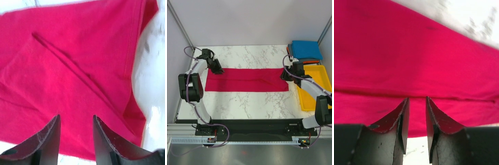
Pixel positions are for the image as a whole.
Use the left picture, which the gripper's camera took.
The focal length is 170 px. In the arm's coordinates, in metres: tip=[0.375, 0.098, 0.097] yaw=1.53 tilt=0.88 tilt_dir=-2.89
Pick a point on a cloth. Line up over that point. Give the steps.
Cloth: at (50, 67)
Going straight down, the gripper lands at: (94, 111)
Offset right in the image ≈ -0.064 m
Offset up in the image ≈ 0.059 m
Image right, in the arm's axes = (cos(yaw), sin(yaw)) = (cos(1.53), sin(1.53)) = (0.041, 0.999)
Image up, in the arm's axes = (-sin(yaw), cos(yaw)) = (-0.999, 0.041)
Move = offset right * image right + offset up * image up = -0.064 * (0.041, 0.999) + 0.059 * (-0.999, 0.041) = (-0.062, -0.062) m
Target = tip + move = (0.375, 0.098) + (-0.062, -0.062) = (0.313, 0.036) m
Length of the move = sqrt((-0.062)^2 + (-0.062)^2) = 0.088 m
Lined up before moving (within 0.02 m)? 0.088 >= 0.02, so no
